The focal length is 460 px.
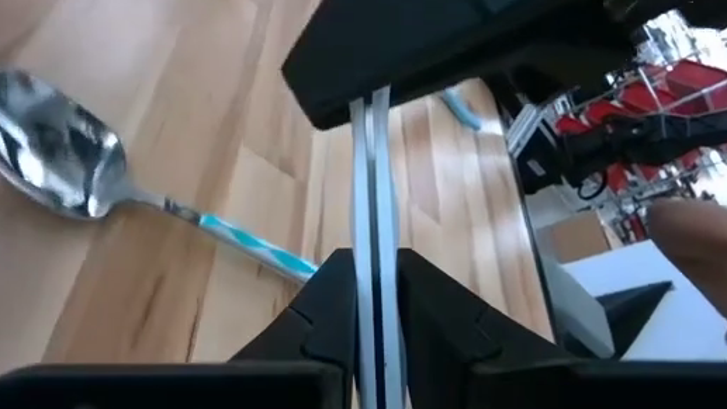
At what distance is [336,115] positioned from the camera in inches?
3.75

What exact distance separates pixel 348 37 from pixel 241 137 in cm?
13.7

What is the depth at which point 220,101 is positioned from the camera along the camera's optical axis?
20.8 cm

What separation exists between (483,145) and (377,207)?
43.4 cm

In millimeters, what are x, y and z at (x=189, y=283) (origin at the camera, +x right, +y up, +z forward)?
(-63, -28, 161)

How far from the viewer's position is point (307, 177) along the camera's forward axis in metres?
0.24

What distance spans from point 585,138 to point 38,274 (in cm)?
77.9

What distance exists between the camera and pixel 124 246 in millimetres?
147

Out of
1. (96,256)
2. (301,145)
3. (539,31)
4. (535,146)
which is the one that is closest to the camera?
(539,31)

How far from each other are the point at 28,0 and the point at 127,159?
2.58 inches

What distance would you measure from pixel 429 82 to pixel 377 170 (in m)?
0.02

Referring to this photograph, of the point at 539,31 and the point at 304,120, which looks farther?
the point at 304,120

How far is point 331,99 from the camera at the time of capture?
8.7cm

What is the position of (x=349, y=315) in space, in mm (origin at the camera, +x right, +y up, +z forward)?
(-2, -18, 73)

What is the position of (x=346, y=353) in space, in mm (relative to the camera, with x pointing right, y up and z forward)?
(-2, -20, 61)

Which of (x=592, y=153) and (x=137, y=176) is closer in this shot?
(x=137, y=176)

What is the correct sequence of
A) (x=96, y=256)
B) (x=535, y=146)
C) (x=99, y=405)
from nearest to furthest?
(x=99, y=405) < (x=96, y=256) < (x=535, y=146)

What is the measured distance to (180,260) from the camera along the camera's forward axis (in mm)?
161

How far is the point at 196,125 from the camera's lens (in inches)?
7.54

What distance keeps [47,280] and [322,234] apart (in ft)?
0.42

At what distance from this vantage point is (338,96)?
0.09 m

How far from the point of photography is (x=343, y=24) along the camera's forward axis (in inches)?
3.35

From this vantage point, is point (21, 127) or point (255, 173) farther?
point (255, 173)
